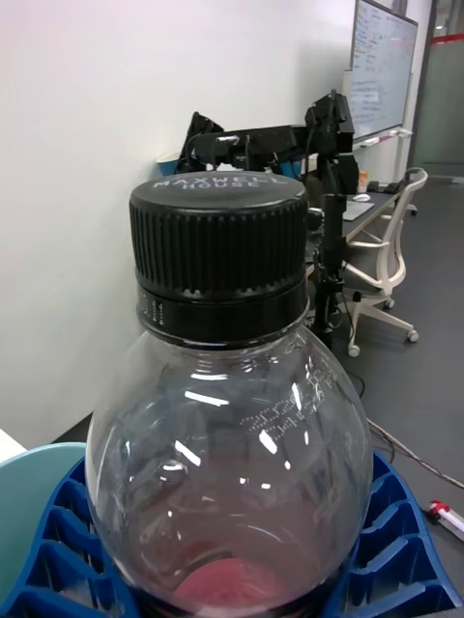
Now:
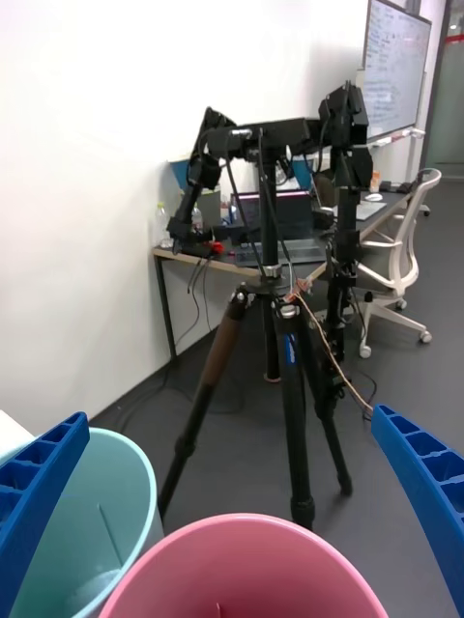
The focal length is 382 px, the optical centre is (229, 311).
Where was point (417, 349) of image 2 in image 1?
[404, 347]
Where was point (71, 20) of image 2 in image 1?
[55, 18]
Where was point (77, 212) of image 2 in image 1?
[64, 213]
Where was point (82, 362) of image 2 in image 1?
[70, 364]
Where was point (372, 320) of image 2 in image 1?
[360, 319]
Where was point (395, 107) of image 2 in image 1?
[383, 107]
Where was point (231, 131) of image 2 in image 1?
[218, 138]
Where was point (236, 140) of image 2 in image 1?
[223, 146]
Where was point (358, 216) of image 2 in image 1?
[345, 218]
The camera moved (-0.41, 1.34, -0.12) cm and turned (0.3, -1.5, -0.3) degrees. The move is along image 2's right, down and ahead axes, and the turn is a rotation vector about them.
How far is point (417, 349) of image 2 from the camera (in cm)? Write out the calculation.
Match in image 1: (404, 347)
Lens distortion: small
Without the rotation = (404, 347) rotated by (-0.3, 1.5, 0.3) degrees = (416, 350)
Parallax in x = 416 − 417 = -1 px, too small to triangulate
Depth ≈ 213.7 cm
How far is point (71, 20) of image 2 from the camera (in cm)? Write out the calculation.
Match in image 1: (55, 18)
Lens distortion: too large to triangulate
Depth ≈ 128.2 cm
